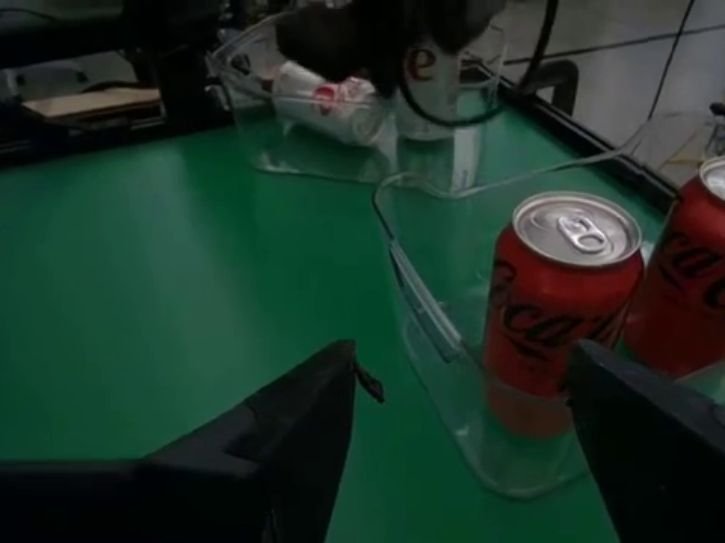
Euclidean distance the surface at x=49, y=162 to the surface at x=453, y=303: 46 centimeters
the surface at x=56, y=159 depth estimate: 55 centimeters
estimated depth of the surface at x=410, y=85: 38 centimeters
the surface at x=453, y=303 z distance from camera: 36 centimeters
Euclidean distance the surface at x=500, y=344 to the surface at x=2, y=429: 30 centimeters
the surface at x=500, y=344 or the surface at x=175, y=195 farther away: the surface at x=175, y=195
